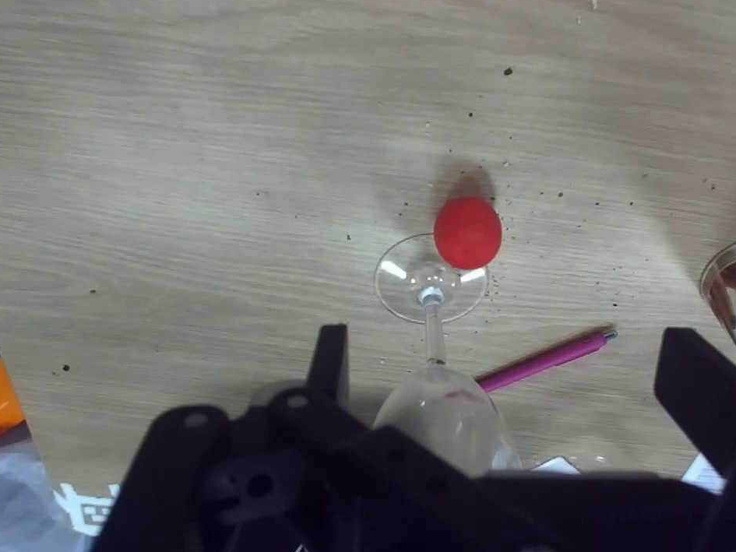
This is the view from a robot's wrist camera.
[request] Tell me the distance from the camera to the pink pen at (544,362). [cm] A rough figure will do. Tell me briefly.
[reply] About 43 cm.
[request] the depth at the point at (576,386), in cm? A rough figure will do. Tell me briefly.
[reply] Looks like 46 cm.
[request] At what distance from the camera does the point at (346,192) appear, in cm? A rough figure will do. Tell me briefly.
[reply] 36 cm from the camera.
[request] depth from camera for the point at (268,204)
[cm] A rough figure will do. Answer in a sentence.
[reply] I'd estimate 37 cm.
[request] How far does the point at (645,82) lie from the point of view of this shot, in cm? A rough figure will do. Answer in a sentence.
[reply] That's 30 cm.
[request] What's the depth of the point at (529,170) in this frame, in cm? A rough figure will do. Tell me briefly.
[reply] Looks like 34 cm.
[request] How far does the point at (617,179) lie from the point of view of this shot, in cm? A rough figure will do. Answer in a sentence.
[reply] The point at (617,179) sits about 34 cm away.
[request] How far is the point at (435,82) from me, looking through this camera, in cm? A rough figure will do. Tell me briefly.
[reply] Looks like 31 cm.
